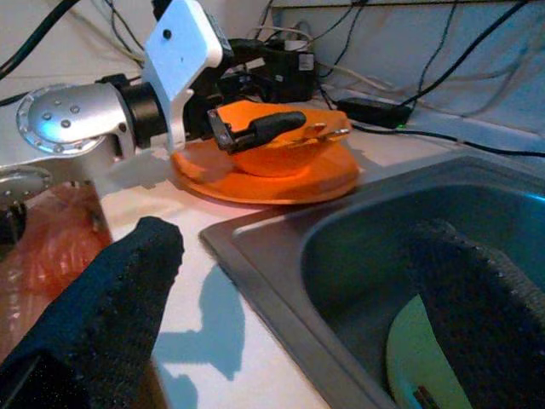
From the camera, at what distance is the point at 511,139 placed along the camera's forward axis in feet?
1.58

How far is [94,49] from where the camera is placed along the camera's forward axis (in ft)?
2.45

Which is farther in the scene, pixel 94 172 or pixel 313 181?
pixel 313 181

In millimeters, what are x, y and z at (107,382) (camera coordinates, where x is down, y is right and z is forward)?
(34, -30, 64)

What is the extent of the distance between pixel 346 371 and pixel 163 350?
117 millimetres

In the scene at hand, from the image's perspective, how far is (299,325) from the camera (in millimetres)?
236

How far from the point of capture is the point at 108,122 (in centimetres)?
23.2

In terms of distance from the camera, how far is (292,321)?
0.24 metres

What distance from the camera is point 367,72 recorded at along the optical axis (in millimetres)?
681

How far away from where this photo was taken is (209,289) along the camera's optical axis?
0.883 feet

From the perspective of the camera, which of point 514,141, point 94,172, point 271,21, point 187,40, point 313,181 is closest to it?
point 187,40

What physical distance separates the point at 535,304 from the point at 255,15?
0.96 m

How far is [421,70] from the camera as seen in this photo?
1.887 feet

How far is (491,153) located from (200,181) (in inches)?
16.48

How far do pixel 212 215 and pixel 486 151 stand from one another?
1.366 ft

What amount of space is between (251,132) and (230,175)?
0.10m

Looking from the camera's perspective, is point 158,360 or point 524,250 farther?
point 524,250

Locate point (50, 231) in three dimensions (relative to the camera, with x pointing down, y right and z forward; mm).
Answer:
(46, -319, 500)

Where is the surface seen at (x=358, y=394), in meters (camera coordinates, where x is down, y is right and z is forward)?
(0.110, 0.051, 0.194)

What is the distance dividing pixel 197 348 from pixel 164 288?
0.503 feet

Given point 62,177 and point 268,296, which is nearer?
point 62,177

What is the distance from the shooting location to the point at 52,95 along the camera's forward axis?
0.22 metres

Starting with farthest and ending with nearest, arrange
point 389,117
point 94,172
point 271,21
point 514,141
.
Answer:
1. point 271,21
2. point 389,117
3. point 514,141
4. point 94,172
